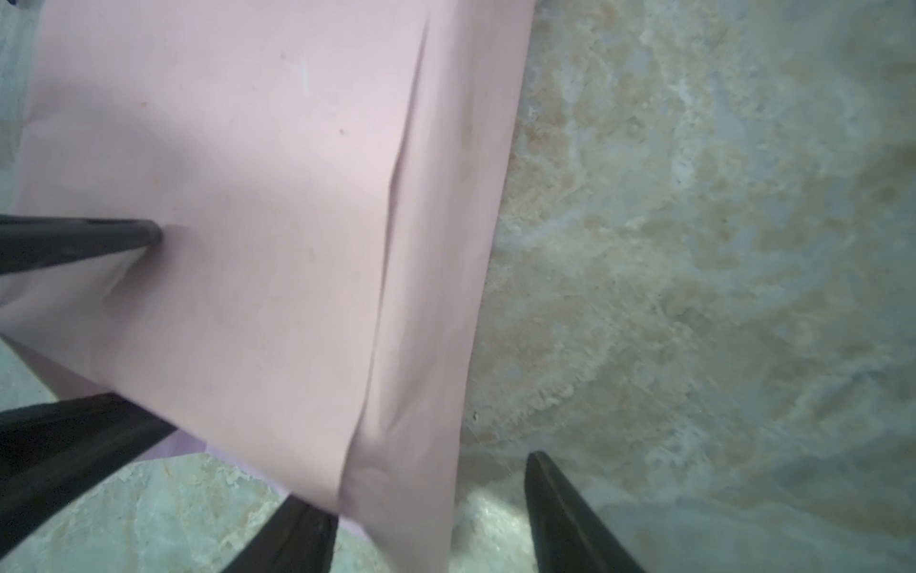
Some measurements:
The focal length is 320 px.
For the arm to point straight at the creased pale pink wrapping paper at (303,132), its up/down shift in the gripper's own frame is 8.4 centimetres up.
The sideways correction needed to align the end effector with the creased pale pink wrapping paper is 3.2 centimetres left.
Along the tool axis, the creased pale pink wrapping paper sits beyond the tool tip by 1.9 centimetres.
